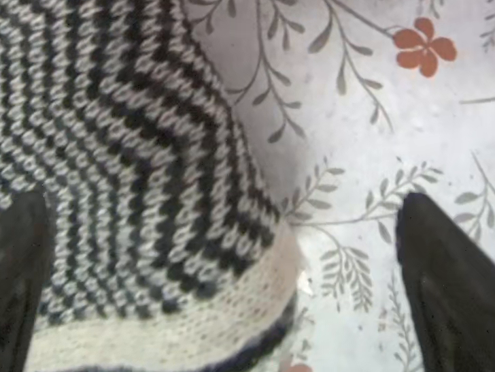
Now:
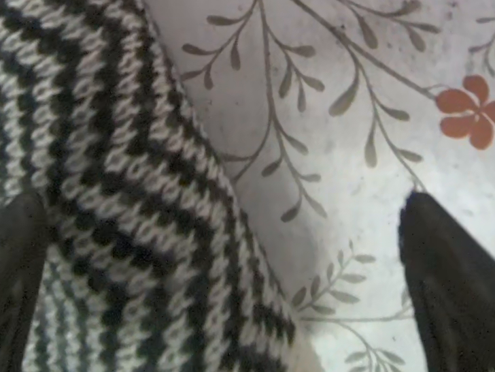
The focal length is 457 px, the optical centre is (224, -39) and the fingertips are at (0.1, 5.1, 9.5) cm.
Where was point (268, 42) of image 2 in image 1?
out of view
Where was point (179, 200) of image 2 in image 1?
[191, 99]
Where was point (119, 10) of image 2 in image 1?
out of view
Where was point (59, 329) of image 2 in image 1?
[91, 210]
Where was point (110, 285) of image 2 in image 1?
[139, 159]
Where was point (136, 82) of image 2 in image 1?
[158, 8]
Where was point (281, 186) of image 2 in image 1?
[269, 113]
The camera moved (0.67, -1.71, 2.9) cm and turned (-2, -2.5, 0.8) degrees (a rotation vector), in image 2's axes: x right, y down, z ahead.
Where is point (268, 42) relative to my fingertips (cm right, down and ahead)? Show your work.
In image 1: out of view, so can't triangulate
Depth by eye ≈ 13.3 cm
Right of the camera ≈ 1.3 cm
Down from the camera ≈ 2.2 cm
From the fingertips = (right, down, depth) - fingertips = (1.3, 2.2, 13.3) - (0.1, 5.1, 9.5) = (1.2, -2.9, 3.8) cm
Between the fingers? no
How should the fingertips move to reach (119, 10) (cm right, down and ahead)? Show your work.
In image 1: out of view, so can't triangulate
Depth by eye ≈ 11.6 cm
Right of the camera = (x - centre x) × depth / focal length = (119 - 224) × 11.6 / 457 = -2.7 cm
Down from the camera = (y - centre y) × depth / focal length = (10 - (-39)) × 11.6 / 457 = 1.2 cm
From the fingertips = (right, down, depth) - fingertips = (-2.7, 1.2, 11.6) - (0.1, 5.1, 9.5) = (-2.8, -3.9, 2.1) cm
Between the fingers? no
